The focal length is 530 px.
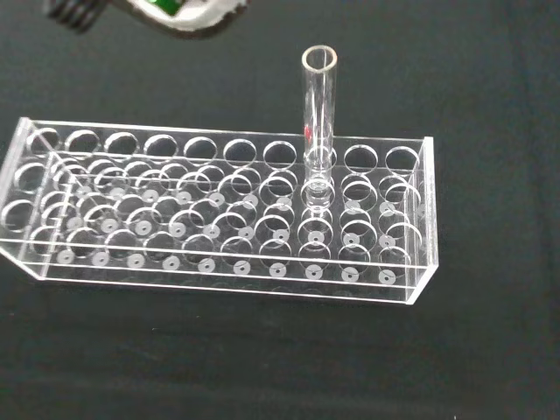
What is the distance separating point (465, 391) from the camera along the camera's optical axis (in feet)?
1.06

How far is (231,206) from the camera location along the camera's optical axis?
1.240ft

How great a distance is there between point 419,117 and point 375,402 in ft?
0.69

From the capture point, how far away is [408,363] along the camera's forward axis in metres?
0.33

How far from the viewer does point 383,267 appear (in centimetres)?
35.4

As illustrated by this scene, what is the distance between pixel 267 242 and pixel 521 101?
0.739 feet

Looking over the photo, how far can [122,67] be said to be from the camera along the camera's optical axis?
0.44 m

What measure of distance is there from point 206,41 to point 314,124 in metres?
0.21

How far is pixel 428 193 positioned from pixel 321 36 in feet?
0.69

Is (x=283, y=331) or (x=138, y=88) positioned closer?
(x=283, y=331)

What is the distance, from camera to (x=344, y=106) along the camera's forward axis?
41.7 cm

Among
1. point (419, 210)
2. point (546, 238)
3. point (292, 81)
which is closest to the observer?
point (419, 210)

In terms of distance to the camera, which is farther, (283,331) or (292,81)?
(292,81)

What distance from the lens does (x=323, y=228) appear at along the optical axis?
36.7 centimetres

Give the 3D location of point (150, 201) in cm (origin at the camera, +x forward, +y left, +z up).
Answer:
(38.2, 9.4, 0.7)

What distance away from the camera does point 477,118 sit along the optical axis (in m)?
0.41

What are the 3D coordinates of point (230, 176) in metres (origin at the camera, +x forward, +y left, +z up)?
(0.381, 0.037, 0.025)

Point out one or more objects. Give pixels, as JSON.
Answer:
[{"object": "clear test tube", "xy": [318, 109]}, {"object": "clear plastic rack", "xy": [219, 254]}]
